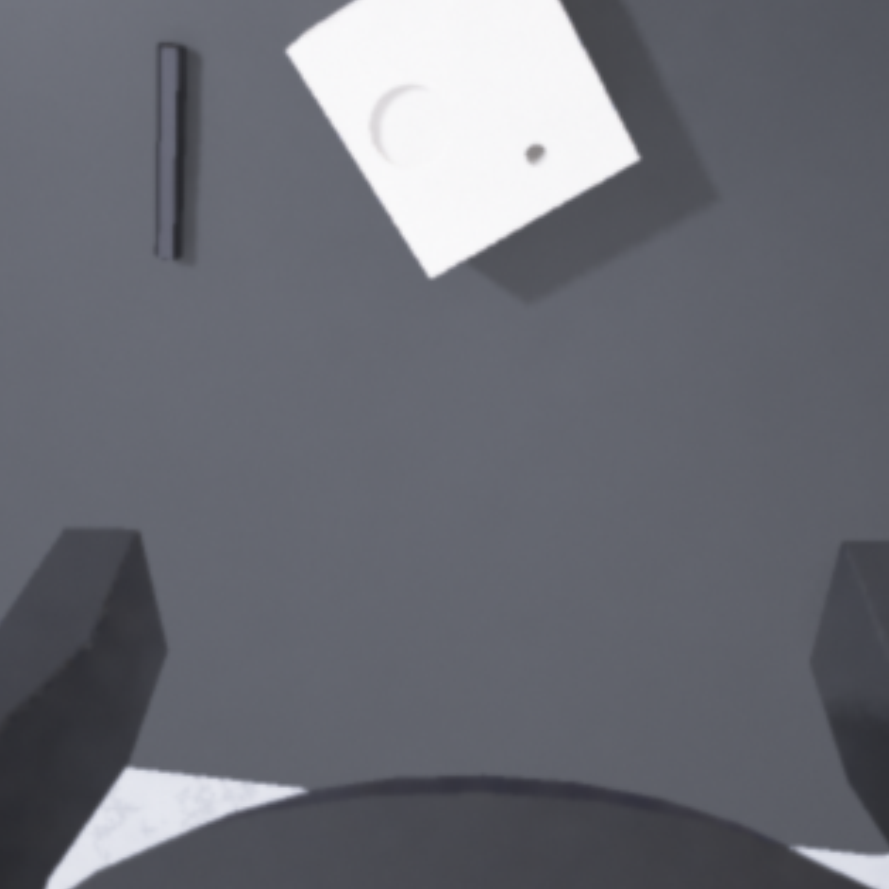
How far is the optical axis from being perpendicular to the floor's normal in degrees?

62

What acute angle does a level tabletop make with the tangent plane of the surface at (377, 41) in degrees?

0

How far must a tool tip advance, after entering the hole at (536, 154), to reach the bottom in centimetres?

0.9

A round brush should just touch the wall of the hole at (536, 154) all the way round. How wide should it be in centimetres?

0.6

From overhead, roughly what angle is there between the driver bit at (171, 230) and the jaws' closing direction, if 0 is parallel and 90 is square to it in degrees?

82

